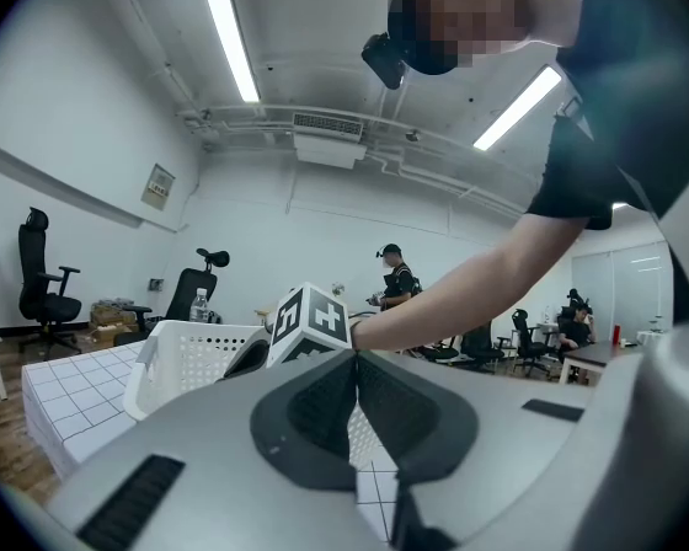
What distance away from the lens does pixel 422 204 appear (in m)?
2.81

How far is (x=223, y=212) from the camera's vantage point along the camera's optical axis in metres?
2.59

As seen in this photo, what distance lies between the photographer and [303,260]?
265.9cm

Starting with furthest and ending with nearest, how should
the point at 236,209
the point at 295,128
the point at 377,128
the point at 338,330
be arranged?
the point at 236,209
the point at 377,128
the point at 295,128
the point at 338,330

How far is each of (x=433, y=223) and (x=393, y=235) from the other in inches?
30.34

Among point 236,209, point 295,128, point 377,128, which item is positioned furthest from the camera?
point 236,209

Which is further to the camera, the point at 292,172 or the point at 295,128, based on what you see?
the point at 292,172

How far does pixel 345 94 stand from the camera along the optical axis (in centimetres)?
182.9

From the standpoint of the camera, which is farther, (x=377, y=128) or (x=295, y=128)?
(x=377, y=128)

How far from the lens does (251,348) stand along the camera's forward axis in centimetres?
23.7

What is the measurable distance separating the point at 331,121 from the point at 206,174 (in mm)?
2424

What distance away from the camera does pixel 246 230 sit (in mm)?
2614

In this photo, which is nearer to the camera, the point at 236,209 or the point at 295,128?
the point at 295,128

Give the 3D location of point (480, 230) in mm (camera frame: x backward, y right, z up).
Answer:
(-2869, 2492, 792)

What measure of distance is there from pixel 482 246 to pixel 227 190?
14.994 feet

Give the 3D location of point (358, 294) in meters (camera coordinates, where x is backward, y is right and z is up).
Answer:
(-2.690, 0.205, -0.280)

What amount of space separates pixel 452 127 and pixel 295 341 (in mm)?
3429

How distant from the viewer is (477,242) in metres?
2.85

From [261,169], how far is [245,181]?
0.34 metres

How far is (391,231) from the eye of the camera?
2.76 m

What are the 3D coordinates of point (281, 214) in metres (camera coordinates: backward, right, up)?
(-2.661, -0.972, 0.920)

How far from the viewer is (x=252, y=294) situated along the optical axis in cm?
258.9

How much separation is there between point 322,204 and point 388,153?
1231 millimetres
